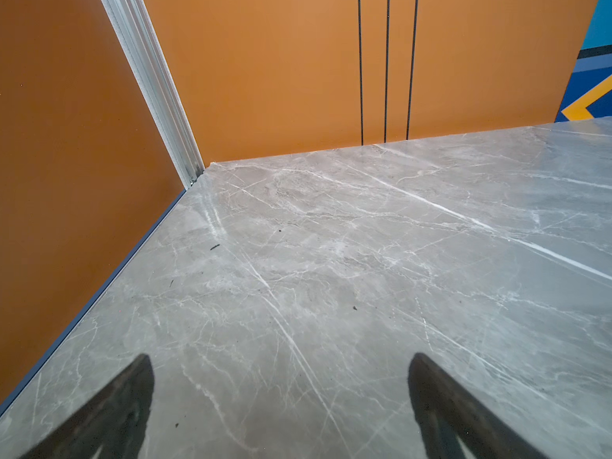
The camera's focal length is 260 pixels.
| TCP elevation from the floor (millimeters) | 94 |
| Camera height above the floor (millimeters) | 188 |
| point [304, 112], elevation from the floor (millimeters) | 55 |
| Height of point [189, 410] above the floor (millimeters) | 0 |
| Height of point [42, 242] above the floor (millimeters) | 50 |
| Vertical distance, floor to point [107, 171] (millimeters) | 70 |
